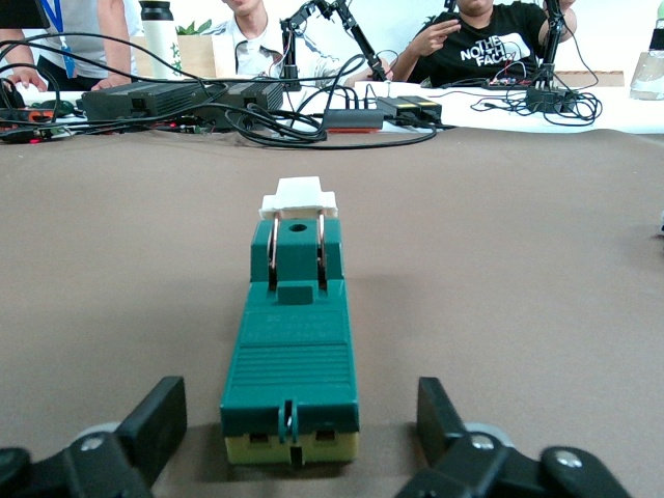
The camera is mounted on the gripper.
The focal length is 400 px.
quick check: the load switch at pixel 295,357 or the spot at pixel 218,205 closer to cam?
load switch at pixel 295,357
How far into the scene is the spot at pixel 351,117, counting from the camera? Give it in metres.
0.626
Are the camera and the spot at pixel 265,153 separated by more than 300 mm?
yes
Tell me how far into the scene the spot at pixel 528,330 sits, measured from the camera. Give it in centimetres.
19.7
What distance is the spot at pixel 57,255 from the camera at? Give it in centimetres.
27.0
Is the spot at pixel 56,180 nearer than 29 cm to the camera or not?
no
